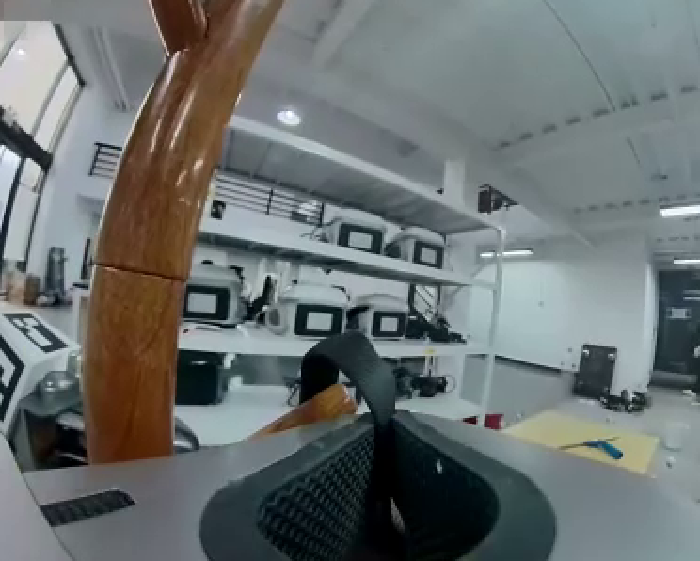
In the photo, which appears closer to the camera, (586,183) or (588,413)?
(586,183)

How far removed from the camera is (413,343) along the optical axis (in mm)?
1531

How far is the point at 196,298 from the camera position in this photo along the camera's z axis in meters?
1.141

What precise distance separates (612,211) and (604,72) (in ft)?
8.235

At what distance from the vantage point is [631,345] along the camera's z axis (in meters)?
3.156

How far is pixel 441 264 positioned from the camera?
5.281ft

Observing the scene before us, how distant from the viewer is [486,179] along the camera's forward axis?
2484mm

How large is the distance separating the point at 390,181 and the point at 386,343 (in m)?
0.822

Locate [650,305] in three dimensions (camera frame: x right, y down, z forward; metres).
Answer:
(4.768, 0.434, 3.097)

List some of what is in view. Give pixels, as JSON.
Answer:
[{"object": "pole", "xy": [147, 251]}]

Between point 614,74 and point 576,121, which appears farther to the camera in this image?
point 576,121

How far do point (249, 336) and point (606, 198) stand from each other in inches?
162.90

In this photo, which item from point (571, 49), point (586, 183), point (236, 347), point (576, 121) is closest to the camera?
point (236, 347)

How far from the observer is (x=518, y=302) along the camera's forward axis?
16.560 ft

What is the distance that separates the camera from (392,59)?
1653 mm

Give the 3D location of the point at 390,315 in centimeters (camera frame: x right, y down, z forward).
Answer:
(22.0, 19.2, 154.0)

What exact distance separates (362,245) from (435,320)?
29.43 inches

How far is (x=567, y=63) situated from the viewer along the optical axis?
1.222 metres
